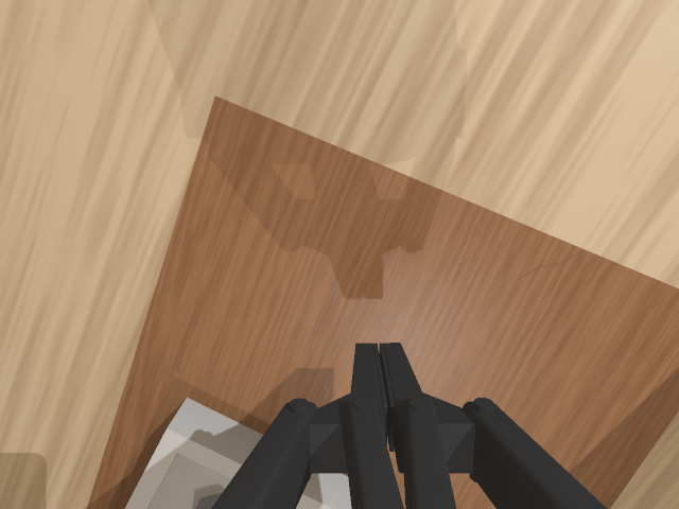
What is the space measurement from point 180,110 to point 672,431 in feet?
0.763

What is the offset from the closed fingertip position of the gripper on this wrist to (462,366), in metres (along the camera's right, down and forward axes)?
(0.037, 0.010, 0.035)

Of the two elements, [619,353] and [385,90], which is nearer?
[385,90]

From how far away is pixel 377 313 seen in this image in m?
0.178

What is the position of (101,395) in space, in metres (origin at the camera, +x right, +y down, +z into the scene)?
(-0.102, 0.060, 0.192)

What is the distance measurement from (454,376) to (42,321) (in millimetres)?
170

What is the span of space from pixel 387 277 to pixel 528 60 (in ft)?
0.294

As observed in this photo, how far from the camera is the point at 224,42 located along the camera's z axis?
154 millimetres

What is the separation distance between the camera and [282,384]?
0.187 metres

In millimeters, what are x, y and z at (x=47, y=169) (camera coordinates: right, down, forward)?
(-109, -32, 168)

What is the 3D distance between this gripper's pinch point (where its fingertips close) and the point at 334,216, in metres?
0.055

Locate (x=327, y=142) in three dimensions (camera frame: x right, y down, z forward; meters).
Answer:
(-0.004, -0.040, 0.161)

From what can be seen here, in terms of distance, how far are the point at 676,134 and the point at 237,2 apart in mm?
158

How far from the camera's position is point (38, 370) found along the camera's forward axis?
0.190 metres

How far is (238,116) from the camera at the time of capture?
6.30 inches

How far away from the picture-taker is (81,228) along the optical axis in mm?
173

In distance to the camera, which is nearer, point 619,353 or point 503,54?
point 503,54

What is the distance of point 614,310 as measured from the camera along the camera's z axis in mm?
174

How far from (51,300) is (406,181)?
0.488 ft

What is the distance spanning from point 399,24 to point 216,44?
62mm

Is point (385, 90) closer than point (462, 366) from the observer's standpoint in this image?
Yes

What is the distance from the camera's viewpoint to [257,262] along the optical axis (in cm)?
17.4

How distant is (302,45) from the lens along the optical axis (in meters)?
0.154
